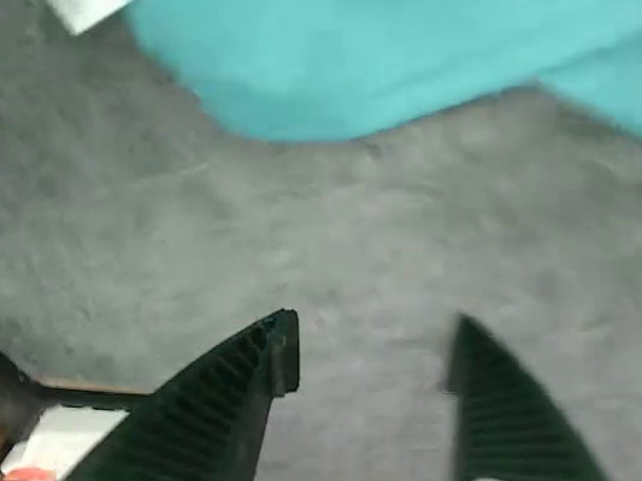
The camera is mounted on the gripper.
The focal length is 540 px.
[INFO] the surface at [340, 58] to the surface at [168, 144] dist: 0.06 m
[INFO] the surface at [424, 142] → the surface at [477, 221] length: 0.03 m
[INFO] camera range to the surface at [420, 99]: 0.16 m
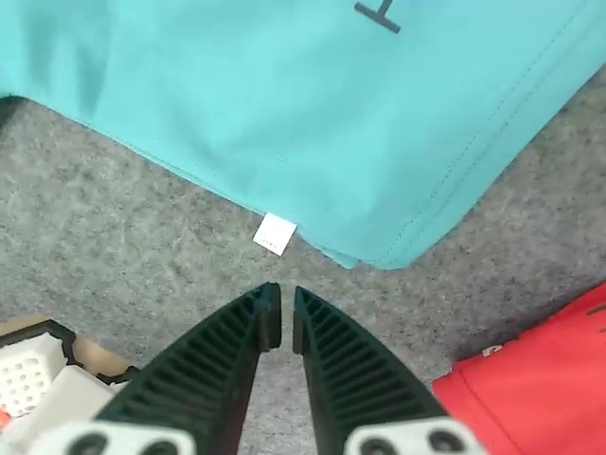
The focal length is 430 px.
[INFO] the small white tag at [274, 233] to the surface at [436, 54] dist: 0.10 m
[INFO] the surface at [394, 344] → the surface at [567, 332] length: 0.08 m
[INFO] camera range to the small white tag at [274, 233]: 0.20 m
